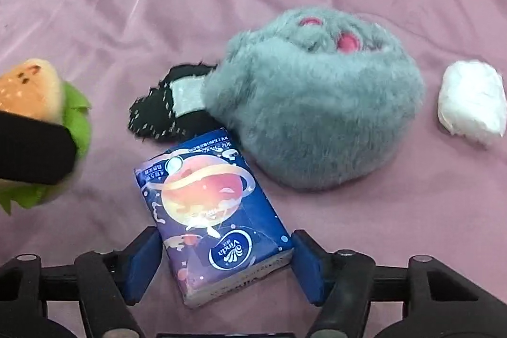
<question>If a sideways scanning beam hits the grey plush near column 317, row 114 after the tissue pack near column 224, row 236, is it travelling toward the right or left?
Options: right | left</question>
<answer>right</answer>
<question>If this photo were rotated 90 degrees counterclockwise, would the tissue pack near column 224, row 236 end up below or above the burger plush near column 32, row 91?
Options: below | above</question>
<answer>above</answer>
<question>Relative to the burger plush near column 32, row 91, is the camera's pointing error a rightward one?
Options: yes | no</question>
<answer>yes</answer>
